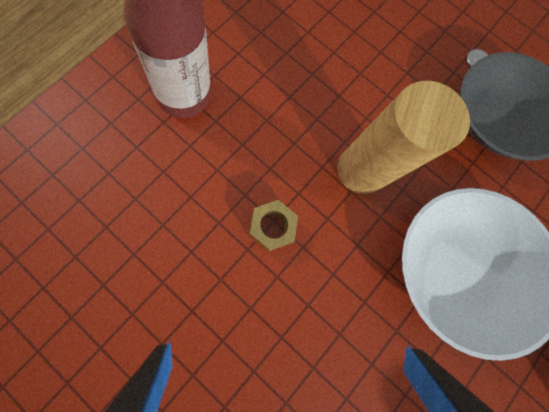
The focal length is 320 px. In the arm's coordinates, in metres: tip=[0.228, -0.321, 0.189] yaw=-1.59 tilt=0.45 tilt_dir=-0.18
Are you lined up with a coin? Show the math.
Coin: at (474, 57)
Where the gripper would land: (249, 306)
Gap right in the image: about 0.199 m
Gap up in the image: about 0.214 m
Image right, in the arm's axes = (cos(yaw), sin(yaw)) = (cos(-1.59), sin(-1.59)) = (-0.019, -1.000)
Image up, in the arm's axes = (-sin(yaw), cos(yaw)) = (1.000, -0.019)
Move = gap right * image right + gap up * image up = 0.199 * (-0.019, -1.000) + 0.214 * (1.000, -0.019) = (0.210, -0.203) m
New position = tip + move = (0.228, -0.321) + (0.210, -0.203) = (0.438, -0.524) m
Distance to move = sqrt(0.210^2 + (-0.203)^2) = 0.292 m
Lined up (within 0.02 m)? 0.292 >= 0.02, so no
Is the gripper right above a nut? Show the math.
Nut: at (280, 214)
Where the gripper would land: (249, 306)
Gap right in the image: about 0.021 m
Gap up in the image: about 0.066 m
Image right, in the arm's axes = (cos(yaw), sin(yaw)) = (cos(-1.59), sin(-1.59)) = (-0.019, -1.000)
Image up, in the arm's axes = (-sin(yaw), cos(yaw)) = (1.000, -0.019)
Move = gap right * image right + gap up * image up = 0.021 * (-0.019, -1.000) + 0.066 * (1.000, -0.019) = (0.066, -0.022) m
New position = tip + move = (0.228, -0.321) + (0.066, -0.022) = (0.294, -0.343) m
Distance to move = sqrt(0.066^2 + (-0.022)^2) = 0.070 m
Lined up (within 0.02 m)? 0.070 >= 0.02, so no
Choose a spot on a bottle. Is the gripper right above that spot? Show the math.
Bottle: at (171, 51)
Where the gripper would land: (249, 306)
Gap right in the image: about -0.052 m
Gap up in the image: about 0.148 m
Image right, in the arm's axes = (cos(yaw), sin(yaw)) = (cos(-1.59), sin(-1.59)) = (-0.019, -1.000)
Image up, in the arm's axes = (-sin(yaw), cos(yaw)) = (1.000, -0.019)
Move = gap right * image right + gap up * image up = -0.052 * (-0.019, -1.000) + 0.148 * (1.000, -0.019) = (0.149, 0.049) m
New position = tip + move = (0.228, -0.321) + (0.149, 0.049) = (0.377, -0.272) m
Distance to move = sqrt(0.149^2 + 0.049^2) = 0.157 m
Lined up (within 0.02 m)? 0.157 >= 0.02, so no
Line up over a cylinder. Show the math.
Cylinder: at (405, 136)
Where the gripper would land: (249, 306)
Gap right in the image: about 0.074 m
Gap up in the image: about 0.094 m
Image right, in the arm's axes = (cos(yaw), sin(yaw)) = (cos(-1.59), sin(-1.59)) = (-0.019, -1.000)
Image up, in the arm's axes = (-sin(yaw), cos(yaw)) = (1.000, -0.019)
Move = gap right * image right + gap up * image up = 0.074 * (-0.019, -1.000) + 0.094 * (1.000, -0.019) = (0.093, -0.076) m
New position = tip + move = (0.228, -0.321) + (0.093, -0.076) = (0.321, -0.397) m
Distance to move = sqrt(0.093^2 + (-0.076)^2) = 0.120 m
Lined up to begin with (within 0.02 m)? 0.120 >= 0.02, so no
